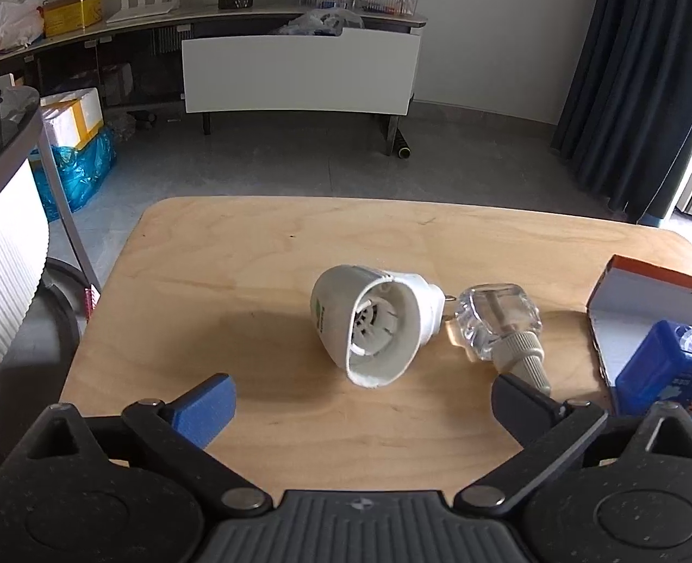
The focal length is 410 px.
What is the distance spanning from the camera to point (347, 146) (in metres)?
1.249

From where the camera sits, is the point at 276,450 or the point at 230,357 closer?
the point at 276,450

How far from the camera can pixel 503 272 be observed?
0.899 feet

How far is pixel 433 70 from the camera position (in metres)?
1.334

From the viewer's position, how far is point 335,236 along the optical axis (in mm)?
289

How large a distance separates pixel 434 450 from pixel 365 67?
959mm

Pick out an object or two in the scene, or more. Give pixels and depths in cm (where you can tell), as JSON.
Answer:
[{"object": "worktop", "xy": [236, 261], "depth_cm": 26.2}, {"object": "clear bottle", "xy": [497, 328]}, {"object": "white plug", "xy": [375, 328], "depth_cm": 18.8}]

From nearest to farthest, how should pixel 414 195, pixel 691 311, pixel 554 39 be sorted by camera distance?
pixel 691 311
pixel 414 195
pixel 554 39

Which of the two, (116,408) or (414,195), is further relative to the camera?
(414,195)

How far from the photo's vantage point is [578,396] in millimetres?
200

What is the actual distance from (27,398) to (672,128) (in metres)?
1.644

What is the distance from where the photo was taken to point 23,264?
0.384 metres

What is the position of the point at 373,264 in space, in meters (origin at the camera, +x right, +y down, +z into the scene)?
(0.018, -0.011, 0.270)

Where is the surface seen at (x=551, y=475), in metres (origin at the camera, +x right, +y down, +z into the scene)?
(0.039, 0.037, 0.064)

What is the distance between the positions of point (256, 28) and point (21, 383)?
0.988m

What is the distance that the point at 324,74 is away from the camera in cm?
91.8

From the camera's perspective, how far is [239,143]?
1211 mm

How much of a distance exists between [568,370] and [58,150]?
109.7cm
